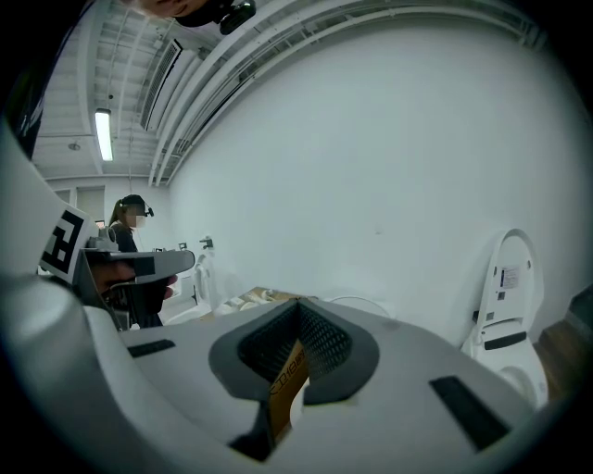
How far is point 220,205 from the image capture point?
134.5cm

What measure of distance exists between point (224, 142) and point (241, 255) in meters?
1.19

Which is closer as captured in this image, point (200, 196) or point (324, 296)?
point (324, 296)

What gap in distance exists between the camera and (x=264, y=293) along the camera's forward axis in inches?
37.73

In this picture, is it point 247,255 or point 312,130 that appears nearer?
point 312,130

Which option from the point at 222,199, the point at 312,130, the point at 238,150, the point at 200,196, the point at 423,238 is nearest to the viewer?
the point at 423,238

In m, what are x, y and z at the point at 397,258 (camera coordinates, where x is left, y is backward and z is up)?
(-0.507, -0.624, -0.128)

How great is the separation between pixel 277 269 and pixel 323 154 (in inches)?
33.67

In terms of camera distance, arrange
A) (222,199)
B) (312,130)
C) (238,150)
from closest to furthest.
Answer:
(312,130)
(238,150)
(222,199)

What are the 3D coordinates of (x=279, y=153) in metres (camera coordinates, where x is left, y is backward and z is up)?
(0.131, -0.901, 0.569)

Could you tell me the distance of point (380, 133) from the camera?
57.5 centimetres

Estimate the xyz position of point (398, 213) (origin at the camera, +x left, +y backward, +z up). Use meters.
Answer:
(-0.496, -0.597, 0.101)

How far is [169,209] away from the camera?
2640mm

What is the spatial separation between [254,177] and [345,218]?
77.4cm

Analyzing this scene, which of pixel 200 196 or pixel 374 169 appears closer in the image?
pixel 374 169

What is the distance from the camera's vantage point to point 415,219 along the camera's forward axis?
559 mm

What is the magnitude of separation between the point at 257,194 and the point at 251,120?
2.282 feet

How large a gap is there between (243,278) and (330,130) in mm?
1394

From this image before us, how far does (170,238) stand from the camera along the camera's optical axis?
2762mm

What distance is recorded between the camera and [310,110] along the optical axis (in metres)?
0.74

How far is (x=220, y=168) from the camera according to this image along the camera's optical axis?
127.8cm

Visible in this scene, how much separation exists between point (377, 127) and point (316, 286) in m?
1.01

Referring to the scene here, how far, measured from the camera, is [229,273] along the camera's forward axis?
1.41 meters
